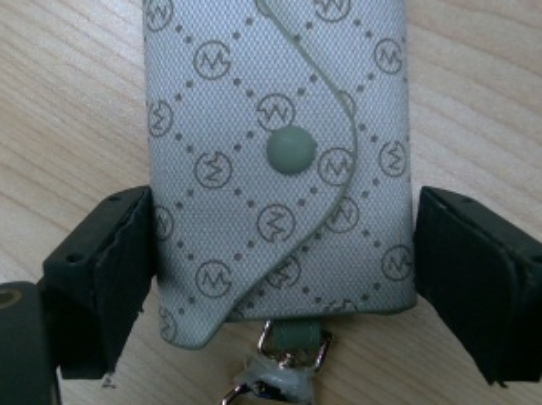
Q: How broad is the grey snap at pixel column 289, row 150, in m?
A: 0.010 m
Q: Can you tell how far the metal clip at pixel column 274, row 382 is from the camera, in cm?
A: 10.3 cm
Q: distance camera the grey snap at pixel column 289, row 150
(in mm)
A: 85 mm
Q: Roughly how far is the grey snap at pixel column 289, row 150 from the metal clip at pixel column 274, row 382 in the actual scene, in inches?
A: 2.4 in
